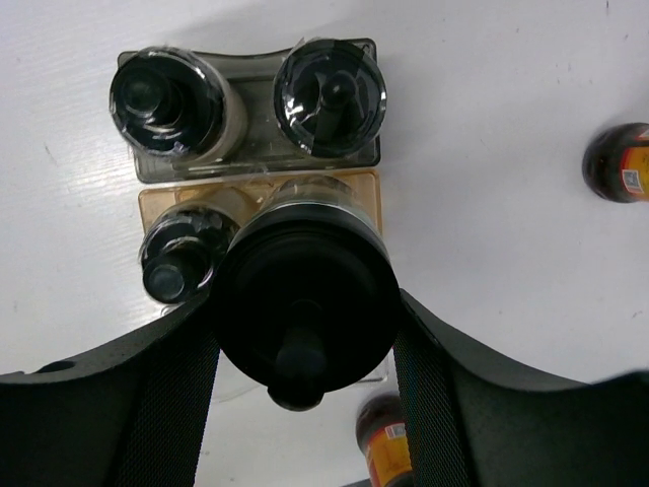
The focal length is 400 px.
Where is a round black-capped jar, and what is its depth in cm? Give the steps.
Location: (330, 85)
Endpoints: (330, 40), (330, 157)
Size in pixels = 157 - 40 = 117 px
Real size ≈ 5.8 cm
Distance from the camera = focal length × real size / size in pixels = 400 × 5.8 / 117 = 19.8 cm
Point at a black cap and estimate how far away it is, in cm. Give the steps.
Location: (305, 283)
Endpoints: (256, 219), (352, 383)
Size in pixels = √((352 - 256)² + (383 - 219)²) = 190 px
Real size ≈ 6.3 cm
Distance from the camera = focal length × real size / size in pixels = 400 × 6.3 / 190 = 13.3 cm
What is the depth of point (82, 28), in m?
0.28
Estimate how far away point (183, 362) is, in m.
0.10
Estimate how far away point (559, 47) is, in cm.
31.1
